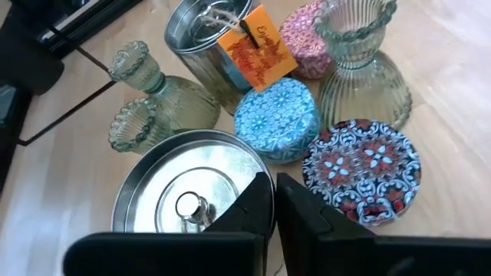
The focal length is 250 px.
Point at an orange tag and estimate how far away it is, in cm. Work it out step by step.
Location: (265, 64)
Endpoints: (237, 67), (279, 34)
Size in pixels = √((279 − 237)² + (67 − 34)²) = 53 px
True size ≈ 3.5 cm
Depth = focal length × true size ÷ size in pixels = 250 × 3.5 ÷ 53 = 16.5 cm
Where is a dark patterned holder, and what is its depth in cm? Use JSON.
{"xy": [362, 165], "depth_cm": 13.8}
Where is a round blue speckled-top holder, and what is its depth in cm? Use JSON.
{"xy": [277, 116], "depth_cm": 17.9}
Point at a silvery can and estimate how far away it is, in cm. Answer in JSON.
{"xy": [193, 34], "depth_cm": 17.8}
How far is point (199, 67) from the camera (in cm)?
18.3
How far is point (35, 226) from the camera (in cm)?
30.6
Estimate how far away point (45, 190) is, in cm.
33.0
